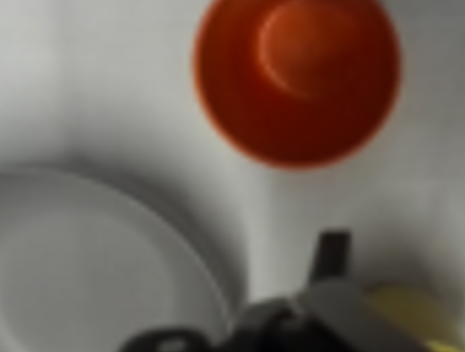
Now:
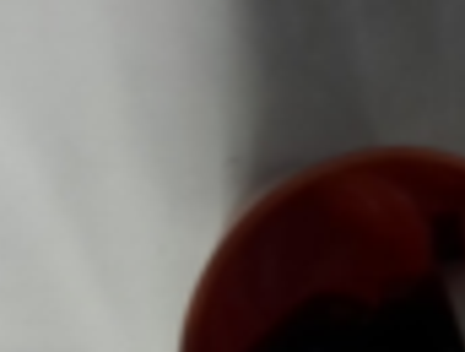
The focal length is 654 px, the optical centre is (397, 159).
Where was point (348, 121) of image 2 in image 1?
out of view
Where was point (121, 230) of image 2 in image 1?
[179, 0]
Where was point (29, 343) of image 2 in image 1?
[113, 71]
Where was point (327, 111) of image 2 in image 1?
out of view
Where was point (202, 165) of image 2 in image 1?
out of view
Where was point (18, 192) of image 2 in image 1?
out of view
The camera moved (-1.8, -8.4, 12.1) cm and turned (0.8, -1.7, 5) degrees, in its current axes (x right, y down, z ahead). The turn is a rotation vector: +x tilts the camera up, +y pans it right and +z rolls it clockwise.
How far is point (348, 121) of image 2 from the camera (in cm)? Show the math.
Same point in image 1: out of view, so can't triangulate
Depth ~ 19.5 cm
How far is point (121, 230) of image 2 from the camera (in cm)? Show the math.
Same point in image 1: (179, 0)
Lens distortion: small
Corrected for the turn = (179, 0) rotated by (-0.8, 1.7, -5) degrees = (189, 30)
Disparity in y = 30 - 230 = -200 px
Pixels from centre = 30 - 159 = -129 px
Depth = (focal length * move down - pixels from centre * move ahead) / disparity = (654 * (-8.4) - (-129) * 12.1) / (-200) = (-5493.6 - (-1560.9)) / (-200) = -3932.7 / (-200) = 19.7 cm
